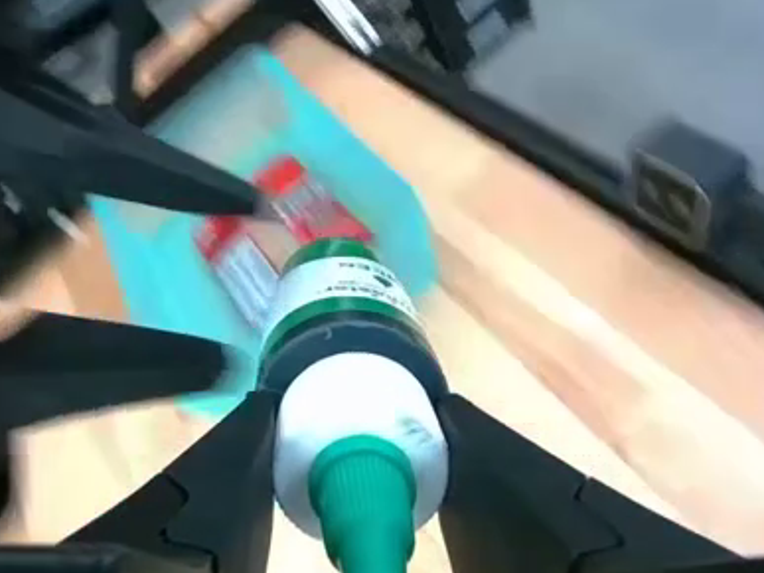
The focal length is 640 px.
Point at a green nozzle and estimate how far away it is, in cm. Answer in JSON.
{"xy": [360, 471], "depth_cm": 8.5}
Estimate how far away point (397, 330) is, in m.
0.110
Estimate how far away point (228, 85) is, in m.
0.521
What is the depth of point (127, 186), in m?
0.132
